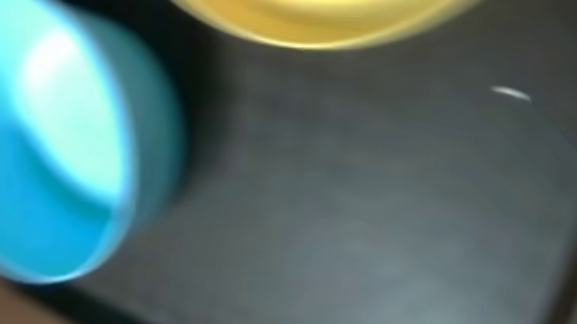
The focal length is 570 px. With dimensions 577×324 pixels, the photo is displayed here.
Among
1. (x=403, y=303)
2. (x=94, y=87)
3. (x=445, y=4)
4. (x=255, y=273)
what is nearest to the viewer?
(x=445, y=4)

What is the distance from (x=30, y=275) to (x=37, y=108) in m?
0.09

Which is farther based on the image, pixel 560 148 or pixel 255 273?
pixel 255 273

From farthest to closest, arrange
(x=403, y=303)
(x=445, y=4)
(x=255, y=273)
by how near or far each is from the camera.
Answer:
(x=255, y=273) → (x=403, y=303) → (x=445, y=4)

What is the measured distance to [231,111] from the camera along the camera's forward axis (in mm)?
249

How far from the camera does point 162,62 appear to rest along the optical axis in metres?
0.26

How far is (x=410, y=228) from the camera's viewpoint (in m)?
0.22

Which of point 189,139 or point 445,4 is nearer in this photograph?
point 445,4

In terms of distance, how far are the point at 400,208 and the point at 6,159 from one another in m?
0.19

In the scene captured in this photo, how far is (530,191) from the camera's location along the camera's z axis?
0.20 meters

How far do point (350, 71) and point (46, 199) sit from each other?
0.538 feet

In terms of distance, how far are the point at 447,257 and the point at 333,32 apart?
96 millimetres

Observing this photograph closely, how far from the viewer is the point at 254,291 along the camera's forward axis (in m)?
0.26

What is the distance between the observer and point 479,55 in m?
0.20

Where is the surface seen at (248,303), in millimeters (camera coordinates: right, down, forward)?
(-18, 66, 266)

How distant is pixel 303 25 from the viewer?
215 mm

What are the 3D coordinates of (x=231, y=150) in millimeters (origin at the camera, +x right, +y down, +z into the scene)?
(-24, -5, 253)

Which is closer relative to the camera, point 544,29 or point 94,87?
point 544,29

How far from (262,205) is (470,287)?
94mm

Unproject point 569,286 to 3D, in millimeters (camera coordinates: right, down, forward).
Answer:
(102, 45, 195)

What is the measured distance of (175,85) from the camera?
0.852ft

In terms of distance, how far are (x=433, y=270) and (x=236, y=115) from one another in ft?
0.34

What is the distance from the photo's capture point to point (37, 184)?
0.955 ft
